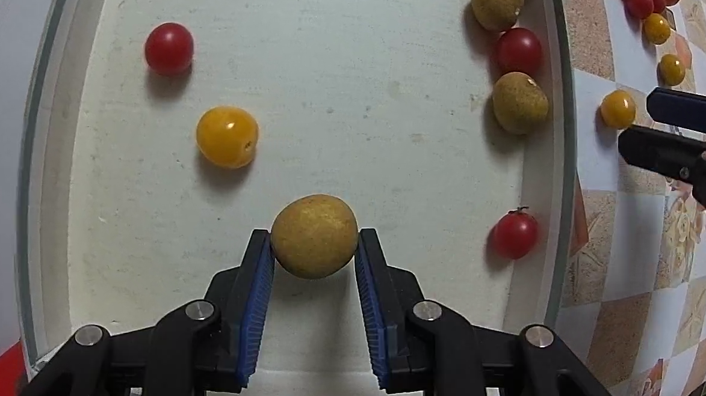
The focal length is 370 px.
[request] Hey, the place where the smaller red tomato located at [516, 50] is: how would the shallow white tray located at [326, 20] have to move to get there, in the camera's left/right, up/down and forward/back?
[A] right: 0.084 m, down: 0.010 m, back: 0.006 m
[B] left: 0.084 m, down: 0.010 m, back: 0.006 m
[reply] A
[request] Does the yellow tomato located at [226, 134] need moving right or left to be centred horizontally in the frame?
[A] right
[B] left
[reply] A
[request] Is the yellow tomato located at [226, 134] too wide for the jaws at an opening of 0.053 m?
[A] No
[B] Yes
[reply] A
[request] The yellow tomato located at [226, 134] is the goal: which vertical direction on screen gets the shallow white tray located at [326, 20] there?
[A] down
[B] up
[reply] A
